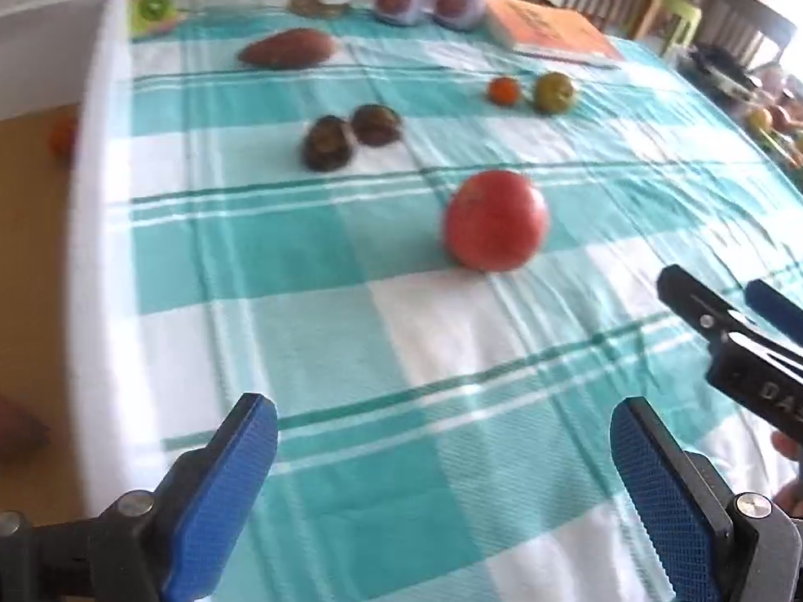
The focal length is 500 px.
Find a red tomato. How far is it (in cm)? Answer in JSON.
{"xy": [496, 221], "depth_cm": 30.2}
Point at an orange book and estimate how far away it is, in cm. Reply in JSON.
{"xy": [551, 32], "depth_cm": 65.2}
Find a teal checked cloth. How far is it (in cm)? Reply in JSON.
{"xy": [366, 344], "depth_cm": 27.8}
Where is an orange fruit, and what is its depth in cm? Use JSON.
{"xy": [63, 136], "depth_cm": 29.7}
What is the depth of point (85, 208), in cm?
16.3
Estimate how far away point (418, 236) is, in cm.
34.4
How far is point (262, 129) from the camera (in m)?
0.380
